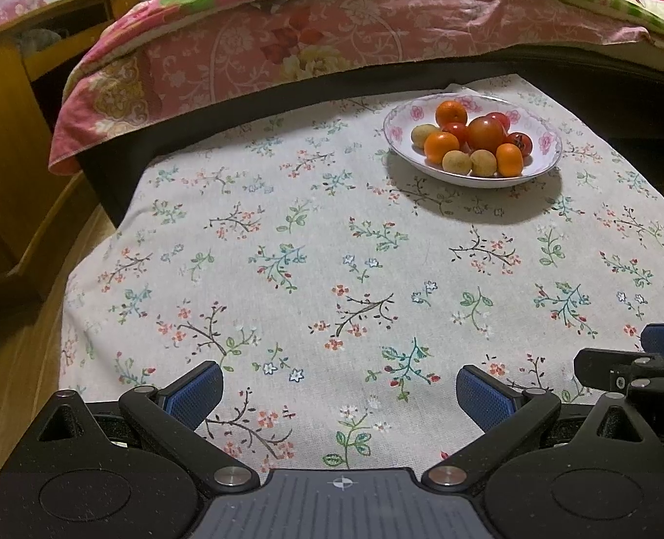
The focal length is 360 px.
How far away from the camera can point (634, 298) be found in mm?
210

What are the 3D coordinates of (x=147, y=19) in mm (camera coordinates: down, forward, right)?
(-314, 331, -230)

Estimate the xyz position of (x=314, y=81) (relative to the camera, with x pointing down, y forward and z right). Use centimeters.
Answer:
(-24.3, 42.7, -2.4)

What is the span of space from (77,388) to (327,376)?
201mm

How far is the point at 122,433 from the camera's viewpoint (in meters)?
0.081

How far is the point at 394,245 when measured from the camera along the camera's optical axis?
279mm

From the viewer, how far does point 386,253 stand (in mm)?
276

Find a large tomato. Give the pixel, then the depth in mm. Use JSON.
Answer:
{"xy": [486, 133], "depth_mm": 303}

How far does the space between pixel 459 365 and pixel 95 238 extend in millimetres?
942

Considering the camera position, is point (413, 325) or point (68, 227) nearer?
point (413, 325)

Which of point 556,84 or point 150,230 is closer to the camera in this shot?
point 150,230

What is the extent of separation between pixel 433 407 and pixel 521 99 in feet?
1.467

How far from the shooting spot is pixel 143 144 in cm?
43.0

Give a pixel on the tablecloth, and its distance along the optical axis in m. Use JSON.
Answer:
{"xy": [319, 257], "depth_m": 0.281}

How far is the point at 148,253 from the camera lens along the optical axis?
31.2cm

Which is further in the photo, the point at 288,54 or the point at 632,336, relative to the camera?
the point at 288,54

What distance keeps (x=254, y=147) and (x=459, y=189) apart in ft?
0.800

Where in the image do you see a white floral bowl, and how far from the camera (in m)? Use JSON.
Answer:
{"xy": [546, 142], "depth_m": 0.310}

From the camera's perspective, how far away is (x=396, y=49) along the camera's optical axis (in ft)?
1.339

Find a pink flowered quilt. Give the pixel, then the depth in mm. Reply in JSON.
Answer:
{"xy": [295, 47], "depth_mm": 394}

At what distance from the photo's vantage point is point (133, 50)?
1.199 ft
